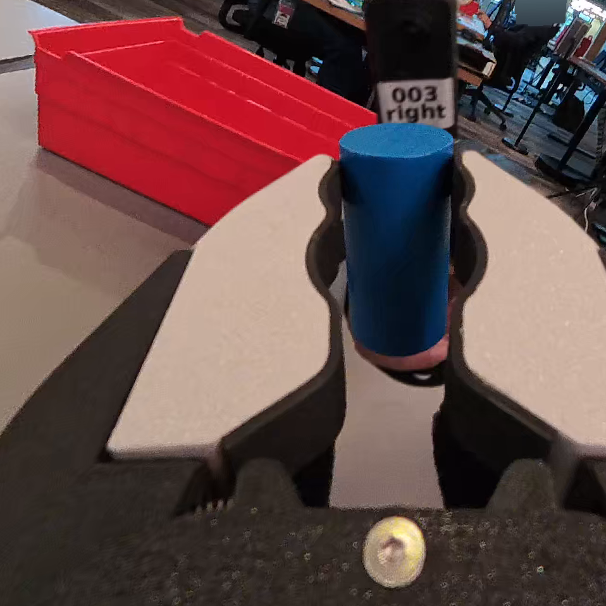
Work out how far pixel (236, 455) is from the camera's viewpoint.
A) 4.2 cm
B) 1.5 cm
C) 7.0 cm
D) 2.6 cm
C)
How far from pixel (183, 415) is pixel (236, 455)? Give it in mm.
9 mm.
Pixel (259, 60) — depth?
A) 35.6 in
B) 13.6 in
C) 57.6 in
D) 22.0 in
D)
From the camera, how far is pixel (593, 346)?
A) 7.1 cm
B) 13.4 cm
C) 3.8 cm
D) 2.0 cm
A)
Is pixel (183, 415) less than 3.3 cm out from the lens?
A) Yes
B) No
B)
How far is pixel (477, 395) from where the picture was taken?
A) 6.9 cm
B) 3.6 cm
A)
